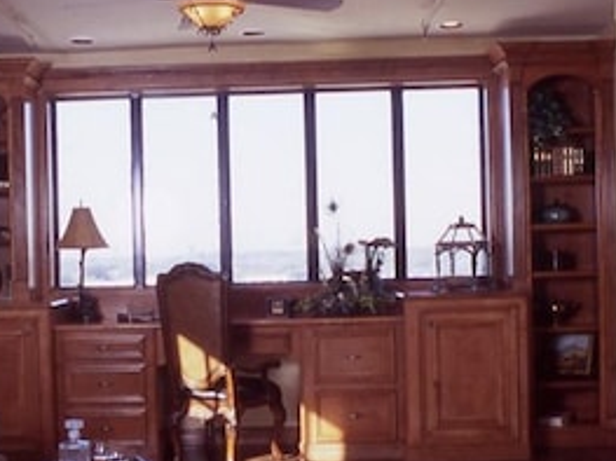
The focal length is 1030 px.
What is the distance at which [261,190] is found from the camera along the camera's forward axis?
7173mm

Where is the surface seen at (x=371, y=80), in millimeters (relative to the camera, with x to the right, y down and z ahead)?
(424, -1011, 7030)

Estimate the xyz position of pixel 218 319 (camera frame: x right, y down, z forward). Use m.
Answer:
(-0.53, 0.53, 6.04)

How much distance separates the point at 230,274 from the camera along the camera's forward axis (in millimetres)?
7110

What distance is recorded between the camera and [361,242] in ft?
23.2

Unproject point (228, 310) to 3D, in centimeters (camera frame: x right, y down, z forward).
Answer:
(-49, 49, 622)

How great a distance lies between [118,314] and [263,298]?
1.00 metres

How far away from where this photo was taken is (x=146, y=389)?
627 cm

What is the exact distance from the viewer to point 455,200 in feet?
23.6

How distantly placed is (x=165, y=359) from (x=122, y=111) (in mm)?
1908

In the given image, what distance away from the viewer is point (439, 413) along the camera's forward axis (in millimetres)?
6286

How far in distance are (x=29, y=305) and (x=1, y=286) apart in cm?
63

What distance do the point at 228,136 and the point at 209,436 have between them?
2.08m

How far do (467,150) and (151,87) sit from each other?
87.7 inches

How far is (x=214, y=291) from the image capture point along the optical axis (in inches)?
238

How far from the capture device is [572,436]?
6711 mm

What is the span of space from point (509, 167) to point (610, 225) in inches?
29.6

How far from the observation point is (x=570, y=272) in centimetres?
683
